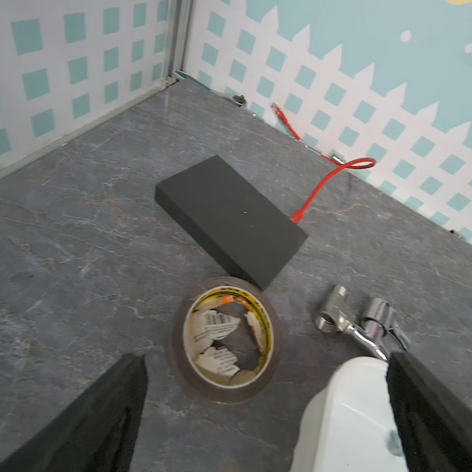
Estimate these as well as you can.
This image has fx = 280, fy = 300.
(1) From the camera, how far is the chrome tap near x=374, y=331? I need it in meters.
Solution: 0.295
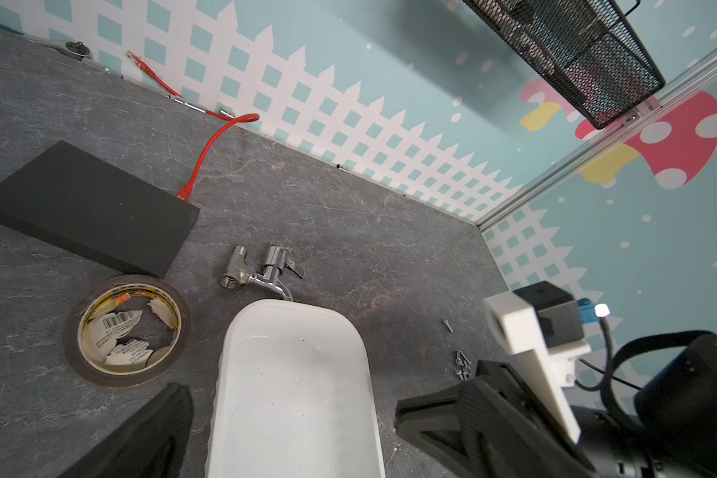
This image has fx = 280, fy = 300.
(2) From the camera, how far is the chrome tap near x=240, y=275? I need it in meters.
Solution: 0.341
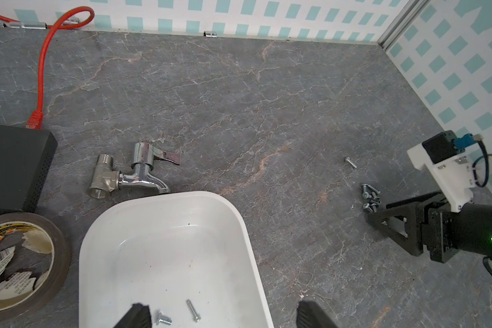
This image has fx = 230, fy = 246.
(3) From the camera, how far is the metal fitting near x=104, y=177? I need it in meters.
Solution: 0.288
